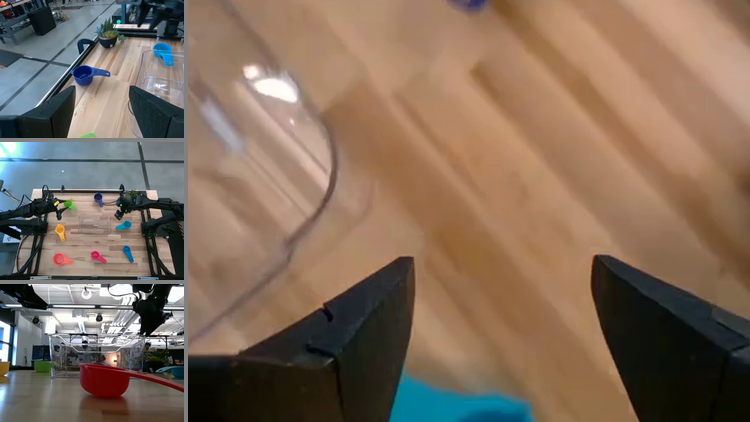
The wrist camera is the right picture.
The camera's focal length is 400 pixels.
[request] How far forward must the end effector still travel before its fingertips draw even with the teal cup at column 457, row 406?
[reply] The gripper's remaining advance to be level with the teal cup at column 457, row 406 is 0.071 m.
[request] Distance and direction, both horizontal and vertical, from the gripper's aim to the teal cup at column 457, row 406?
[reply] To point right at the teal cup at column 457, row 406, I need to shift 0.018 m to the left and 0.128 m down.
